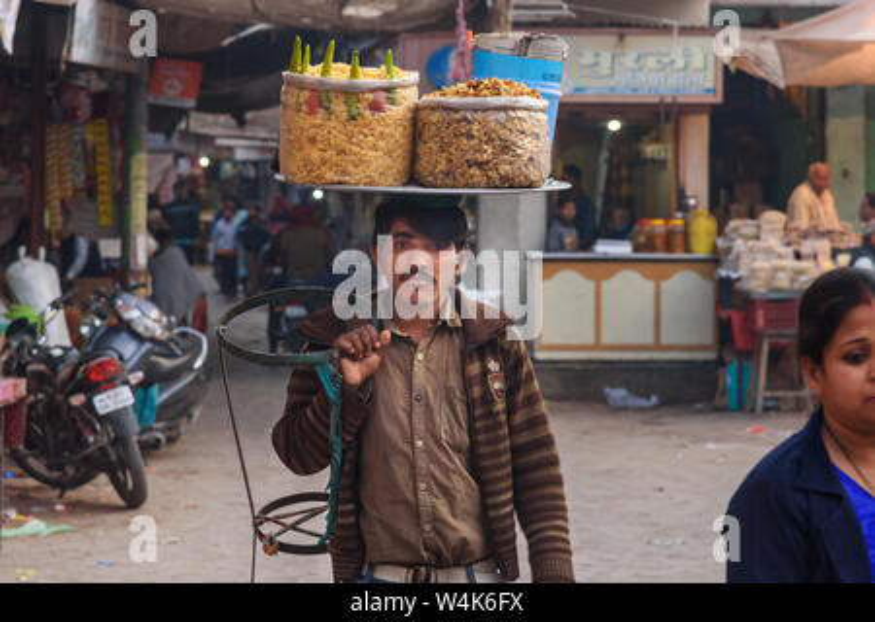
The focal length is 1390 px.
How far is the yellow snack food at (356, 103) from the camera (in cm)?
293.9
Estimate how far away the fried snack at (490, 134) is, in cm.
296.9
